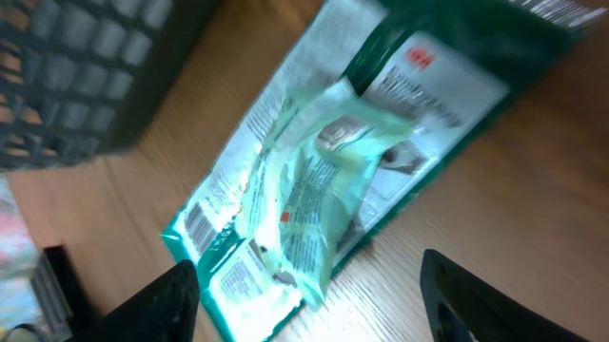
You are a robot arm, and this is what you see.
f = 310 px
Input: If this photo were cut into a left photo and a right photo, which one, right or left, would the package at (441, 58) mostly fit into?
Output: Right
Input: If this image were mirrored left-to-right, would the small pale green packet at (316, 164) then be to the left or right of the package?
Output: Right
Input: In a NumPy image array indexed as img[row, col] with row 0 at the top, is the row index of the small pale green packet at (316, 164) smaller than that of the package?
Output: No
